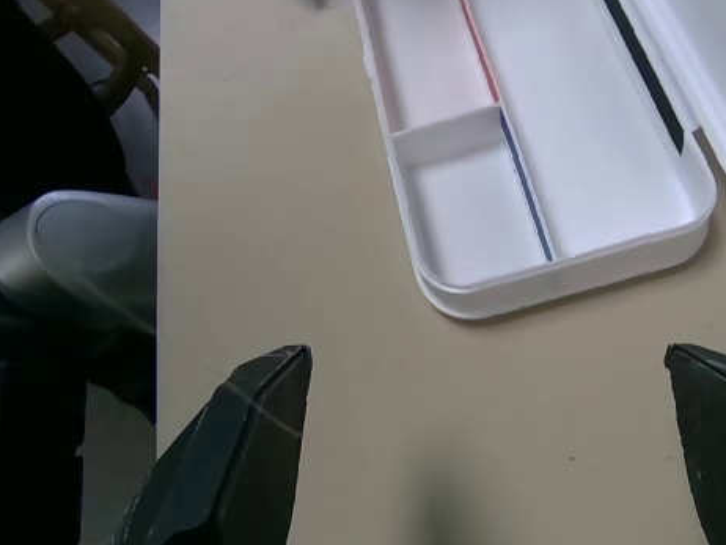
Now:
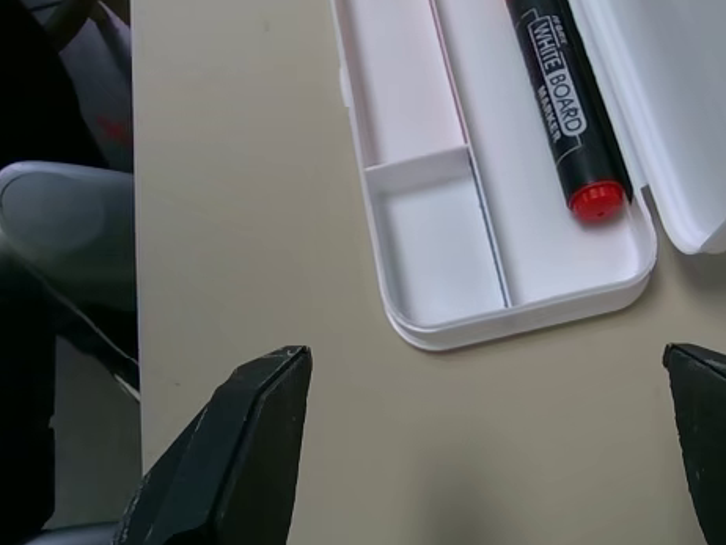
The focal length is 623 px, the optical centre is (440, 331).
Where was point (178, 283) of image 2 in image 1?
[197, 266]
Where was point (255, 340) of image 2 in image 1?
[276, 318]
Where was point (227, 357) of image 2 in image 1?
[245, 337]
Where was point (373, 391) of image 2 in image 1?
[403, 365]
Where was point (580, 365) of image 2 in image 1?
[635, 325]
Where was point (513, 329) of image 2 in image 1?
[558, 289]
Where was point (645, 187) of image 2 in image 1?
[696, 130]
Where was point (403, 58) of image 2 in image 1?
[428, 34]
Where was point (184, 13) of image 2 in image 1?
[210, 14]
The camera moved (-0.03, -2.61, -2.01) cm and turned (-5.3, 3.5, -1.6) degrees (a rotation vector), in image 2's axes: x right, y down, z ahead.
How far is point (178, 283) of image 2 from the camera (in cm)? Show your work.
Same point in image 1: (197, 266)
Lens distortion: small
With the camera's turn undone = (197, 266) rotated by (5.3, -3.5, 1.6) degrees = (151, 197)
Shift in y = 197 - 283 = -86 px
Pixels from centre = 197 - 331 = -134 px
Depth = (focal length * move down - pixels from centre * move ahead) / shift = (623 * (-2.61) - (-134) * (-2.01)) / (-86) = (-1626.03 - 269.34) / (-86) = -1895.37 / (-86) = 22.0 cm
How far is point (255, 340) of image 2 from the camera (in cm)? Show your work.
Same point in image 1: (276, 318)
Lens distortion: small
With the camera's turn undone = (276, 318) rotated by (5.3, -3.5, 1.6) degrees = (235, 254)
Shift in y = 254 - 340 = -86 px
Pixels from centre = 254 - 331 = -77 px
Depth = (focal length * move down - pixels from centre * move ahead) / shift = (623 * (-2.61) - (-77) * (-2.01)) / (-86) = (-1626.03 - 154.77) / (-86) = -1780.8 / (-86) = 20.7 cm
